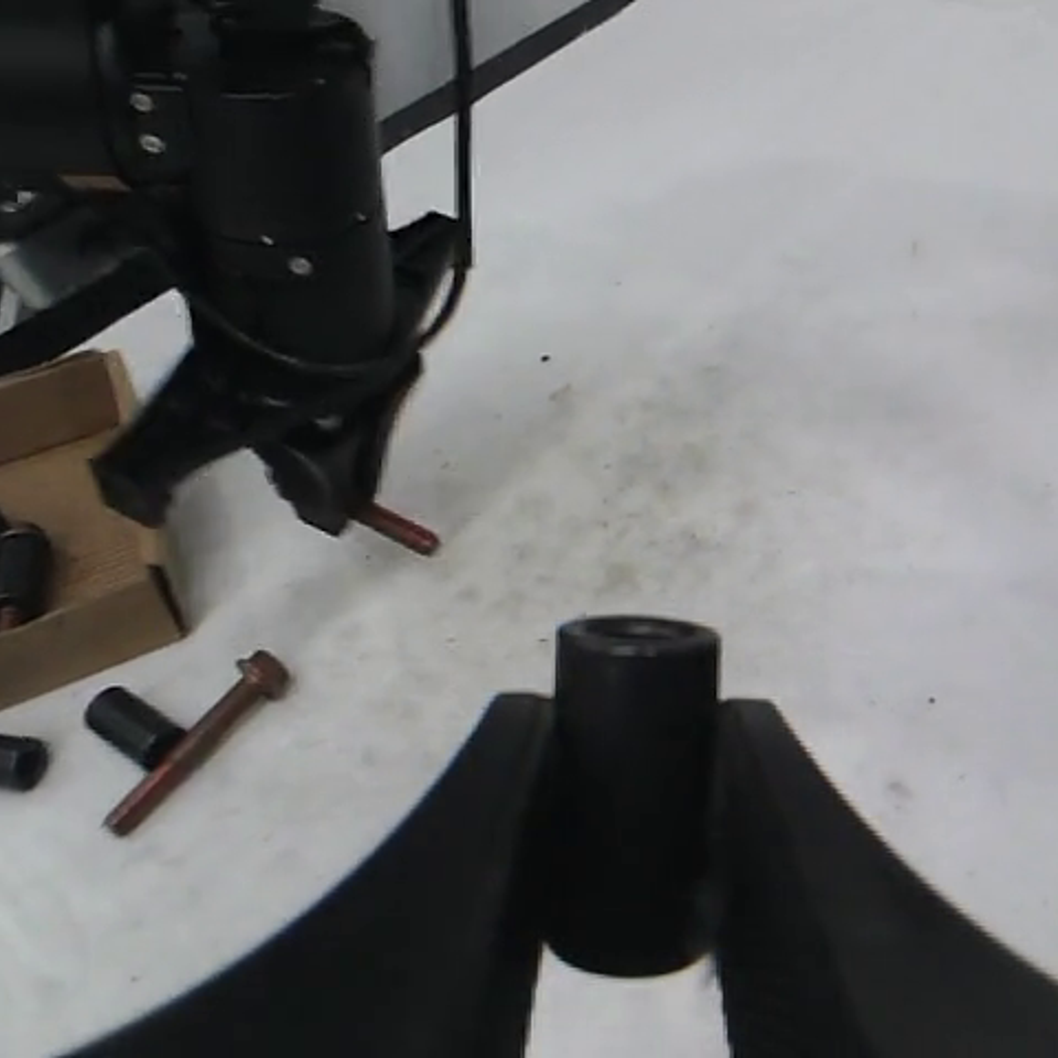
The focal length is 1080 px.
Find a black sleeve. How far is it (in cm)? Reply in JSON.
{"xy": [635, 805], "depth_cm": 10.8}
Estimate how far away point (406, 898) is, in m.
0.076
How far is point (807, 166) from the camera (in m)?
0.644
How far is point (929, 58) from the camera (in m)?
0.730
